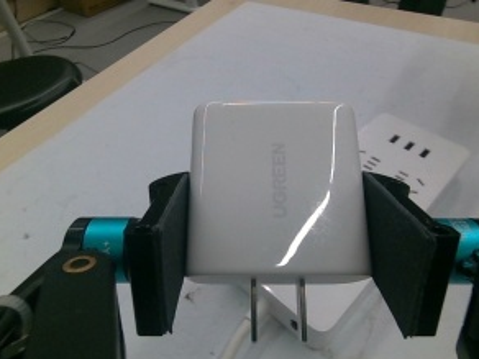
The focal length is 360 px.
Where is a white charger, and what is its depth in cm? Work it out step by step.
Location: (278, 231)
Opposite edges: (189, 220), (364, 220)
Size in pixels = 364 − 189 = 175 px
Physical size ≈ 4.5 cm
Distance = focal length × physical size ÷ size in pixels = 360 × 4.5 ÷ 175 = 9.3 cm
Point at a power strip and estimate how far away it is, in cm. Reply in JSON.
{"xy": [406, 153], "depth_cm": 30.4}
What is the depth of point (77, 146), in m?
0.375
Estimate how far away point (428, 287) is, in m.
0.071
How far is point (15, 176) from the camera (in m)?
0.348
